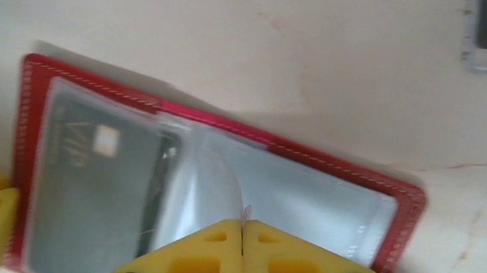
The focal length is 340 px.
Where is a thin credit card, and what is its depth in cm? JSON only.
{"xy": [99, 161], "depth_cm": 13.1}
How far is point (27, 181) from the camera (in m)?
0.145
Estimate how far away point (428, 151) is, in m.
0.118
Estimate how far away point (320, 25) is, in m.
0.115
